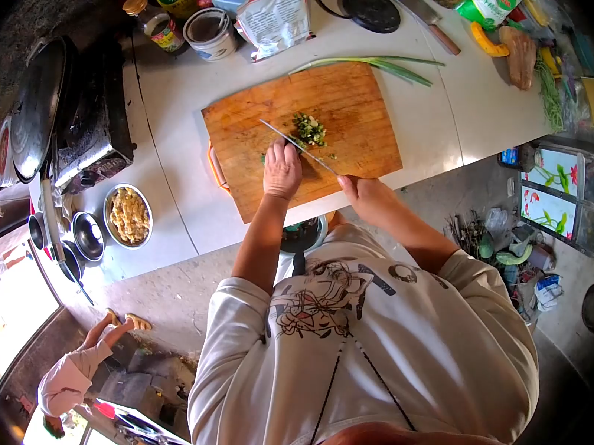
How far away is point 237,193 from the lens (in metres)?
0.486

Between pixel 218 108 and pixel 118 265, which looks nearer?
pixel 218 108

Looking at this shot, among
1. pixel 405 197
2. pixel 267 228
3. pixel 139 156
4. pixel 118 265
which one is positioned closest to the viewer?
pixel 267 228

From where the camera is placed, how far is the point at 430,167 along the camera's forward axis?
526 mm

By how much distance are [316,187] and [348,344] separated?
0.354m

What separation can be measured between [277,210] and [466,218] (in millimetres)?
1639

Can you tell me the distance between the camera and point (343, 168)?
1.581 feet

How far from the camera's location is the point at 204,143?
46.1 cm

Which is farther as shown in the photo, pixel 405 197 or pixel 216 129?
pixel 405 197

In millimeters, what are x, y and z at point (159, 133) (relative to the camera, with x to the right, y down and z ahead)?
(-330, -213, 443)

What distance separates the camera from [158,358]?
5.349ft

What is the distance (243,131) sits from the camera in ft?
1.460

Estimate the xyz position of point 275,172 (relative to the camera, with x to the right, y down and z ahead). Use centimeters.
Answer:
(-4.2, -9.8, 44.2)

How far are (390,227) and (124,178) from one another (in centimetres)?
59.8

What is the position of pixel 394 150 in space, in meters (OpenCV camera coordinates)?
(0.230, -0.168, 0.480)

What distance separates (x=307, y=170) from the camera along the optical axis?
481 mm

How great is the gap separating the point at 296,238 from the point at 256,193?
30.4cm

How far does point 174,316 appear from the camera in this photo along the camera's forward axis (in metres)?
1.467

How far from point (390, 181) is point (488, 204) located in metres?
1.577

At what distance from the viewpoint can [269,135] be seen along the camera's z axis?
452 mm

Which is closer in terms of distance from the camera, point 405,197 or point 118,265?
point 118,265

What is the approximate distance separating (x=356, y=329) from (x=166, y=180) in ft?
1.658

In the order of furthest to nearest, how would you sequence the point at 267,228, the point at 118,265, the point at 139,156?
1. the point at 118,265
2. the point at 139,156
3. the point at 267,228
